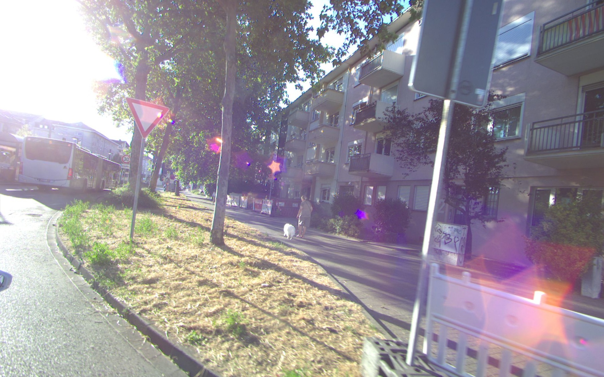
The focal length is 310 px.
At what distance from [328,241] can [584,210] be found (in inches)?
279

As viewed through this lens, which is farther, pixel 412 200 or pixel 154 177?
pixel 154 177

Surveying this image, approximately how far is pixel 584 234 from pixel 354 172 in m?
12.3

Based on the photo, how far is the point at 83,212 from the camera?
10.8m

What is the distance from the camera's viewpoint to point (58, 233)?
6.92m

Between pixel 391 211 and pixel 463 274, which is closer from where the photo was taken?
pixel 463 274

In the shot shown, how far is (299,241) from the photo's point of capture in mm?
10698

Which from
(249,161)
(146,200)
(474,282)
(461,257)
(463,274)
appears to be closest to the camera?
(474,282)

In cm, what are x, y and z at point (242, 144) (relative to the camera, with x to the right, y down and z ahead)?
(-725, -595, 3664)

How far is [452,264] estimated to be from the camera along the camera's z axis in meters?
8.59

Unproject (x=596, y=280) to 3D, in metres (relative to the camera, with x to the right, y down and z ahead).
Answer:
(6.31, 1.72, 6.67)

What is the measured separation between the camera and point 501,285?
6877 mm

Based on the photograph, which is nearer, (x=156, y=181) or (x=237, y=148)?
(x=156, y=181)

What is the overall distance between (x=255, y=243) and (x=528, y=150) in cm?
821

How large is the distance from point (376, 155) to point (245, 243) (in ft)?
35.8

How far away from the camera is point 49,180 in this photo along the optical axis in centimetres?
1779

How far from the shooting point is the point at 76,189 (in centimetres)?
1981

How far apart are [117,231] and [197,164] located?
26.8 m

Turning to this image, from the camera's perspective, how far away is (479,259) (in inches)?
415

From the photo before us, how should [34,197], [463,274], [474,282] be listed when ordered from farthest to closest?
[34,197], [463,274], [474,282]

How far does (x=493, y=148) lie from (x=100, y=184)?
28469 millimetres

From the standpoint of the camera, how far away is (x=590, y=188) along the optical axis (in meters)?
7.44

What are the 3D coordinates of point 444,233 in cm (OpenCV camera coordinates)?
(411, 104, 901)
